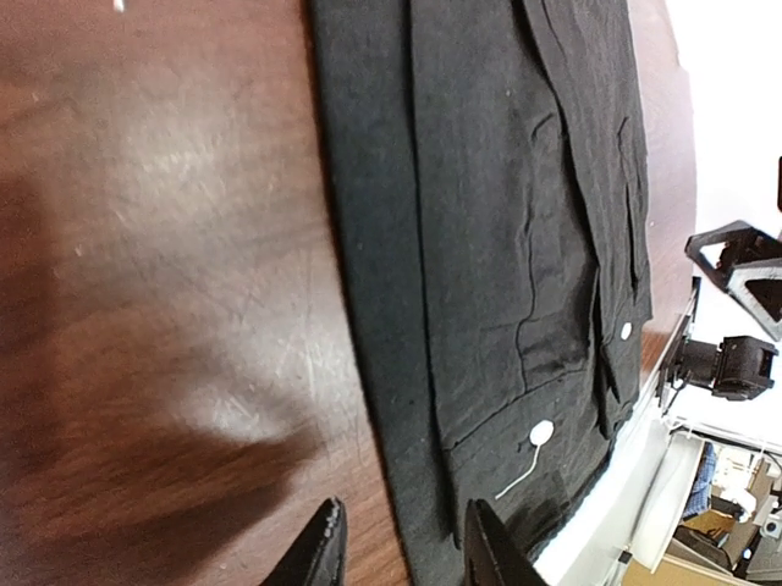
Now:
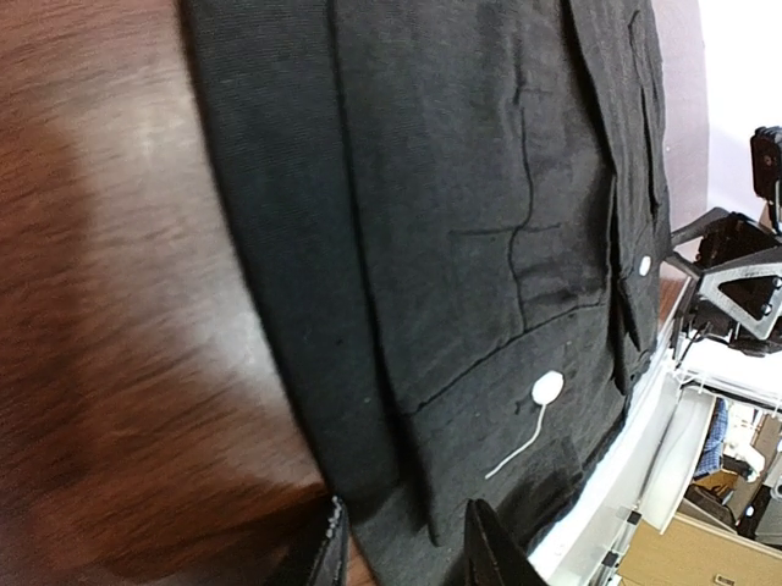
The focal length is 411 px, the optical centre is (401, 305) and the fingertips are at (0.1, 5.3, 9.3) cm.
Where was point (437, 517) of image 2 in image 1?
[460, 526]
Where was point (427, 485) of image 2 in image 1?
[455, 501]
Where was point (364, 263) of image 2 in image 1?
[429, 353]
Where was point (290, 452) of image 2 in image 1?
[371, 474]
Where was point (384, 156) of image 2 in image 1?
[444, 289]
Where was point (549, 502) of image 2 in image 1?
[543, 523]
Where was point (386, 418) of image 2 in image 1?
[433, 452]
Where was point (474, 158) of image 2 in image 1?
[497, 278]
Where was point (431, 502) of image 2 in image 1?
[457, 514]
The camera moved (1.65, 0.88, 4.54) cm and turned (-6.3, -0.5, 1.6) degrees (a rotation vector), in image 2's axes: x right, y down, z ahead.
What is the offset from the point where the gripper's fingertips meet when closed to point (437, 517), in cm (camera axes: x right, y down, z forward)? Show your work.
Match in image 1: (460, 526)
Lens distortion: too large to triangulate
Depth ≈ 10.9 cm
Right of the camera ≈ 1.0 cm
Down from the camera ≈ 6.2 cm
Offset = (right, down, depth) - fingertips = (1.0, 6.2, 10.9) - (0.1, 5.3, 9.3) = (0.9, 0.9, 1.6) cm
Between the fingers? maybe
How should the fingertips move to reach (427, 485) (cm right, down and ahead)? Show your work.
Match in image 1: (455, 501)
Lens distortion: too large to triangulate
Depth ≈ 10.3 cm
Right of the camera ≈ 0.7 cm
Down from the camera ≈ 4.8 cm
Offset = (right, down, depth) - fingertips = (0.7, 4.8, 10.3) - (0.1, 5.3, 9.3) = (0.6, -0.5, 1.0) cm
Between the fingers? maybe
